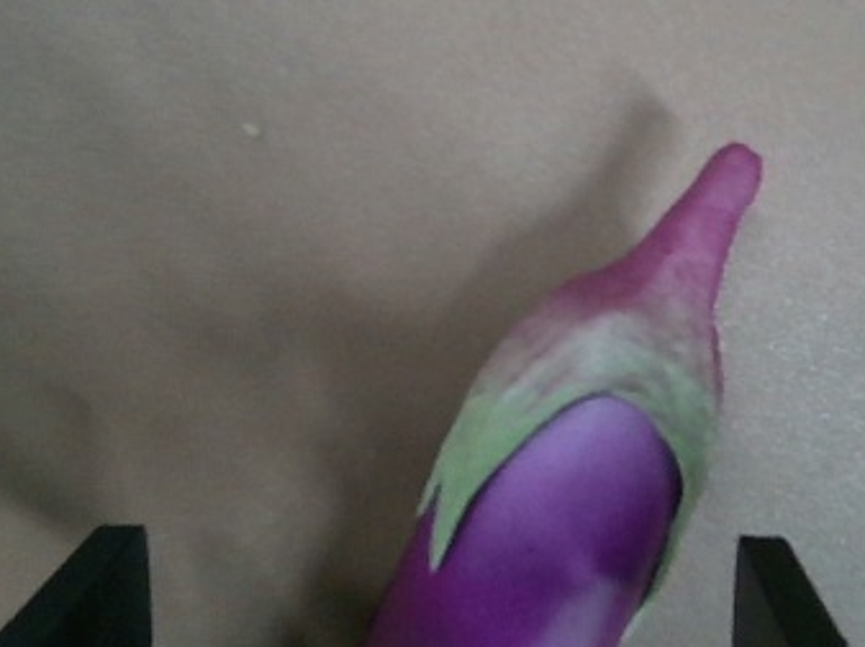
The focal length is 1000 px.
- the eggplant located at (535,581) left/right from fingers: Right by 14 mm.
